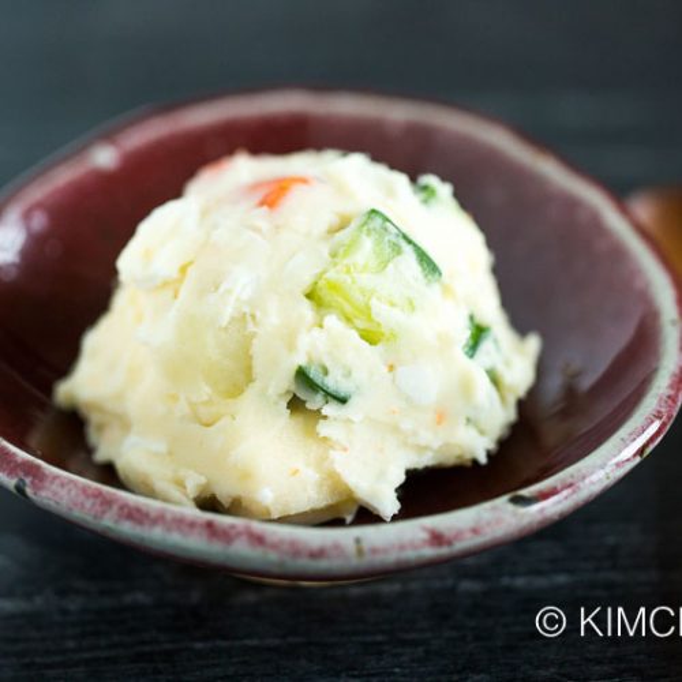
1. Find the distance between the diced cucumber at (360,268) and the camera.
21.1 centimeters.
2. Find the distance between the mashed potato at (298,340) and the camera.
20.6 centimeters.
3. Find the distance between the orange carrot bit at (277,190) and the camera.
22.1 centimeters.
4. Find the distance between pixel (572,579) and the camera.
22.6 centimeters.
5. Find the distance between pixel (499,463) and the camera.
22.9 centimeters.
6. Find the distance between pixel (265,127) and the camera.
27.0 centimeters.
